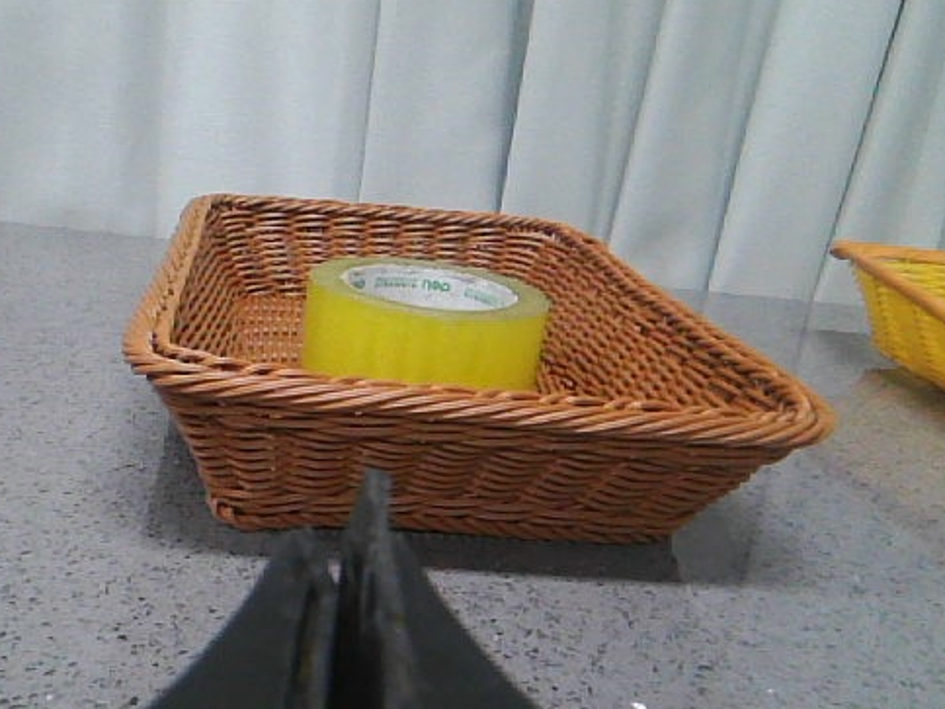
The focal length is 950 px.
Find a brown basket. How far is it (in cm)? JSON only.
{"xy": [506, 446], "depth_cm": 30.8}
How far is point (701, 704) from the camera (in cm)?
27.4
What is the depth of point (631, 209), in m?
0.789
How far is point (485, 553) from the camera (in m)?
0.341
